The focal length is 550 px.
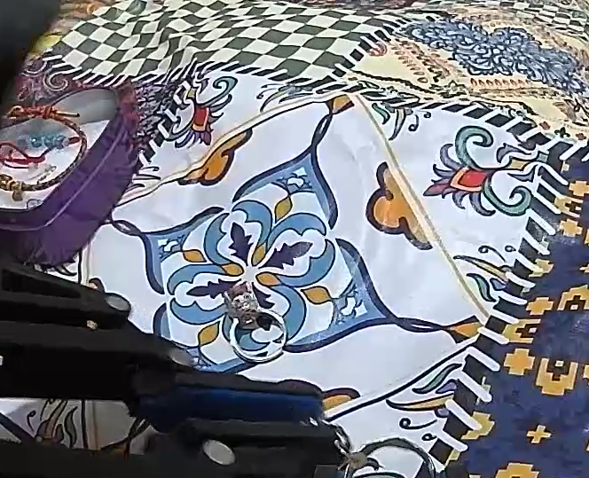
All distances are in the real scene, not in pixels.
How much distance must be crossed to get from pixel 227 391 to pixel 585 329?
4.23 inches

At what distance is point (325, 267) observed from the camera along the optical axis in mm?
212

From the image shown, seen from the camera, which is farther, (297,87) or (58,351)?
(297,87)

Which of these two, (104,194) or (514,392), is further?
(104,194)

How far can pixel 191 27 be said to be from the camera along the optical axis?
358 mm

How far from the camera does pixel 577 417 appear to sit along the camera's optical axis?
0.13m

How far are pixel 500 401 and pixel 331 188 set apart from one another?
0.12m

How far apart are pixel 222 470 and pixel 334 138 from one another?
16.0cm

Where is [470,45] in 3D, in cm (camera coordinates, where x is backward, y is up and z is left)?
(-31.6, 12.5, -10.3)

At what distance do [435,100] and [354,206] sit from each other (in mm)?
71

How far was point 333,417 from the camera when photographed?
164 mm

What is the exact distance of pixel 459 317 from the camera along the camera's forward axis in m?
0.18

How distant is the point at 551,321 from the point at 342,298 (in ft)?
0.25

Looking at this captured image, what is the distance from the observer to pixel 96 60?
369 mm

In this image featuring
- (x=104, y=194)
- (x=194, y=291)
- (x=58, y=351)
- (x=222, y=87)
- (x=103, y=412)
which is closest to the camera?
(x=58, y=351)

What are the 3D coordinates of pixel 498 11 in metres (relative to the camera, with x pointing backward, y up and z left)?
(-0.407, 0.196, -0.158)

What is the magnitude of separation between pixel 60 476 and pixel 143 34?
35.1 cm

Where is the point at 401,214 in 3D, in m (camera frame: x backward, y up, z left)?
(-0.216, 0.010, -0.042)

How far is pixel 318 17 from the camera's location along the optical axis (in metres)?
0.33

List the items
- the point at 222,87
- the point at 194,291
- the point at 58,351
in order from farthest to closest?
the point at 222,87, the point at 194,291, the point at 58,351

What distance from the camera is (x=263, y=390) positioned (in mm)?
150

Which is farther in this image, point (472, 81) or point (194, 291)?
point (472, 81)

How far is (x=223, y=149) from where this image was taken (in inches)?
10.04
